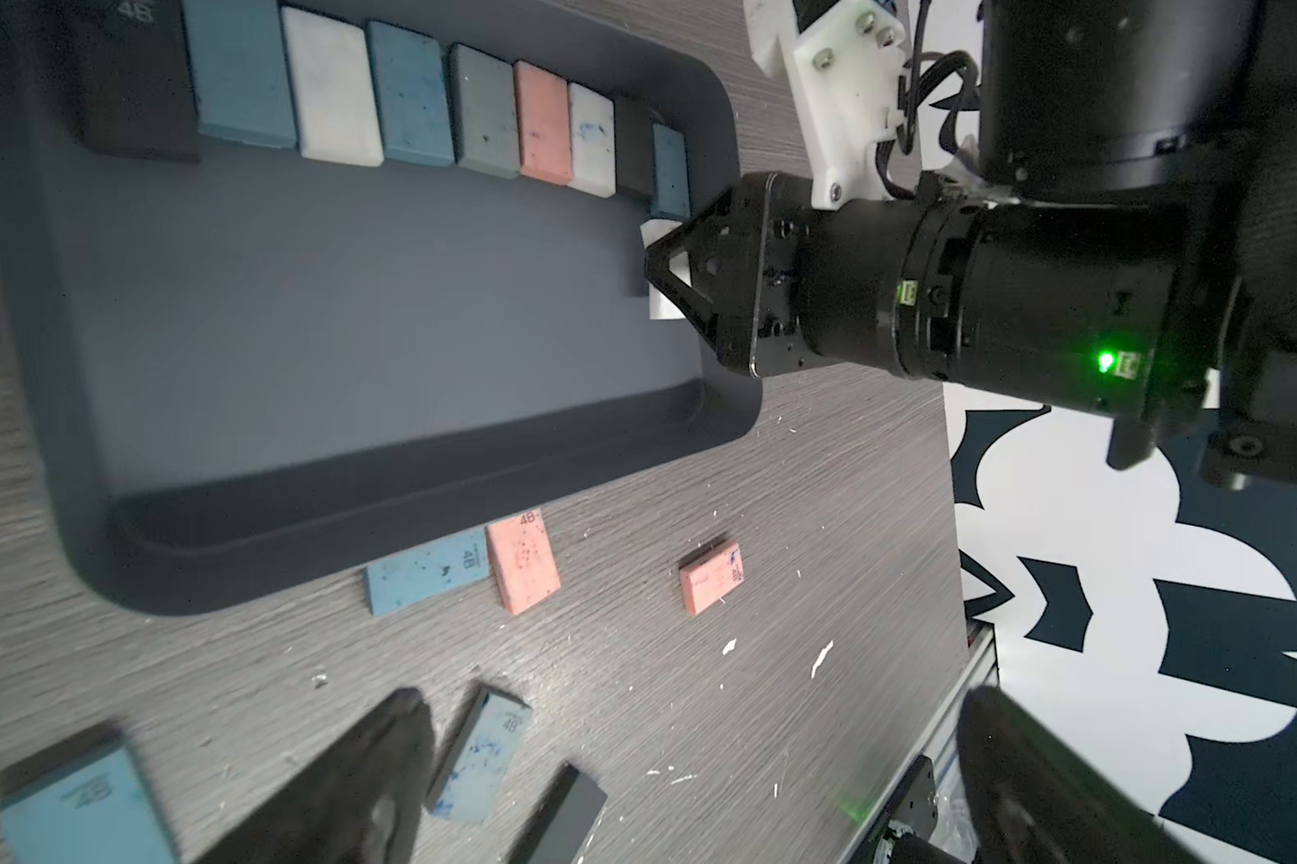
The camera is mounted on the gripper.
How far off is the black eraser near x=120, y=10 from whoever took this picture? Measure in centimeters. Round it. About 16 centimeters.
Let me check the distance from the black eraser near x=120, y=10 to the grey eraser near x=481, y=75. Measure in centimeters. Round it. About 11 centimeters.
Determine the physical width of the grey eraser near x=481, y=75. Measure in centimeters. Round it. About 3 centimeters.
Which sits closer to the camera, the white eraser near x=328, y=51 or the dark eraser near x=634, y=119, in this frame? The white eraser.
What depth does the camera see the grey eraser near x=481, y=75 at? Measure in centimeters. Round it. About 23 centimeters.
